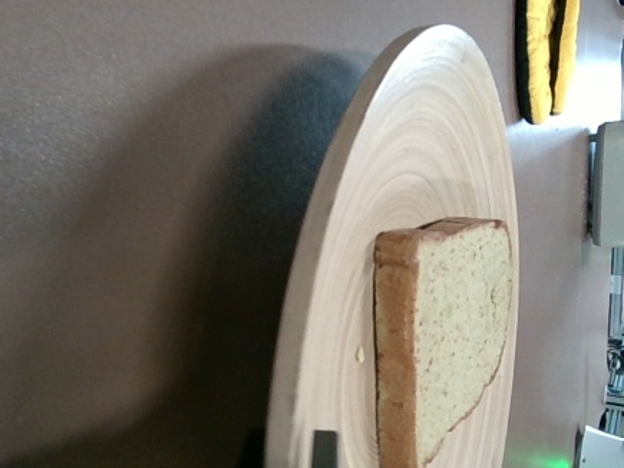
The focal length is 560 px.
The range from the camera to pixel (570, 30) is 24.4 inches.
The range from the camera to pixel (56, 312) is 5.6 inches.
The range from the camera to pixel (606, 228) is 43.0 inches.
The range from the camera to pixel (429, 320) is 9.7 inches.
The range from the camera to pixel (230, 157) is 7.7 inches.
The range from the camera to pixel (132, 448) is 6.3 inches.
